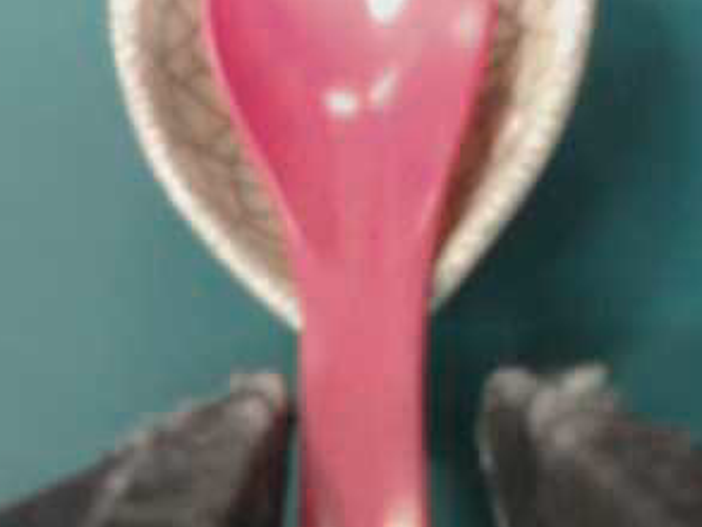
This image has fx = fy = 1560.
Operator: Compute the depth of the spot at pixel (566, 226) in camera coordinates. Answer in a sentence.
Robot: From the viewpoint of this photo, the spot at pixel (566, 226) is 8.4 inches away.
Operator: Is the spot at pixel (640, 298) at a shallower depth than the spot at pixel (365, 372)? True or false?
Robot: false
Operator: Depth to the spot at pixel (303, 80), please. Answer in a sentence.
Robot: The range from the camera to the spot at pixel (303, 80) is 7.7 inches.
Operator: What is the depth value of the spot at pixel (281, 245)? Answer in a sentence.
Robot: By my estimate, the spot at pixel (281, 245) is 7.6 inches from the camera.
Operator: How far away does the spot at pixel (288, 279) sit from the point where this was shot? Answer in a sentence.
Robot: The depth of the spot at pixel (288, 279) is 7.3 inches.
